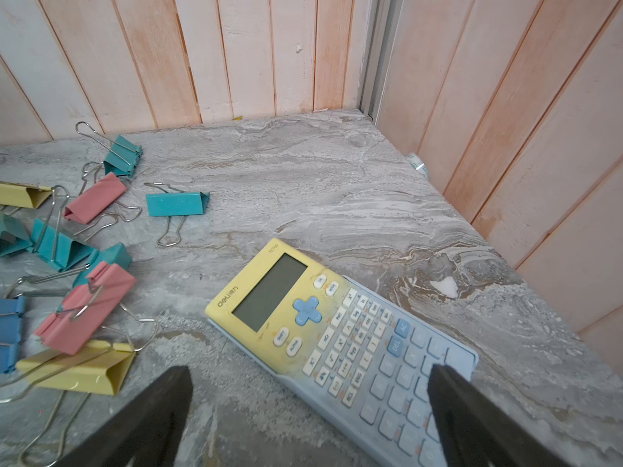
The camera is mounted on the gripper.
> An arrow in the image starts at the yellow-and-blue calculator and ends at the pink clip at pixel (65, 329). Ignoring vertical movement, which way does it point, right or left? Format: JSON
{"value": "left"}
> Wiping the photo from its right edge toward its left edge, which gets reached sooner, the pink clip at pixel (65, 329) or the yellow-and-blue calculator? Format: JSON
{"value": "the yellow-and-blue calculator"}
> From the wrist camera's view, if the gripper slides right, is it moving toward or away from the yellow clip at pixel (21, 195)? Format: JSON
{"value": "away from"}
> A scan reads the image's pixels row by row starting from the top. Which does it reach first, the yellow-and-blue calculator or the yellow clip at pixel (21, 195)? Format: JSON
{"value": "the yellow clip"}
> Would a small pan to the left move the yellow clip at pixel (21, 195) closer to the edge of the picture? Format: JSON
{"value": "no"}
